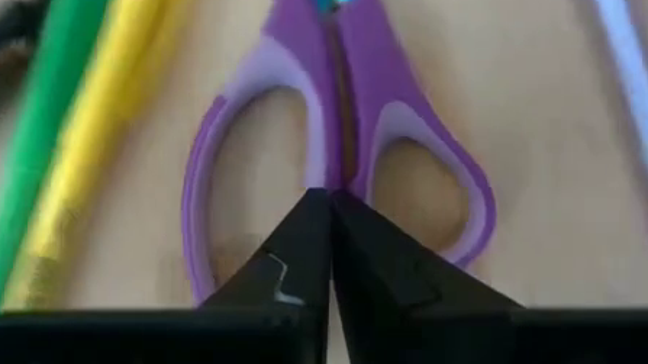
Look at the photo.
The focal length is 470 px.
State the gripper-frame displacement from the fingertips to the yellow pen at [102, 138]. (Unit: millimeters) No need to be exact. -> Left: 57 mm, up: 13 mm and forward: 14 mm
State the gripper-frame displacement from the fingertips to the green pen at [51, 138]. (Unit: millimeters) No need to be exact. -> Left: 70 mm, up: 13 mm and forward: 13 mm
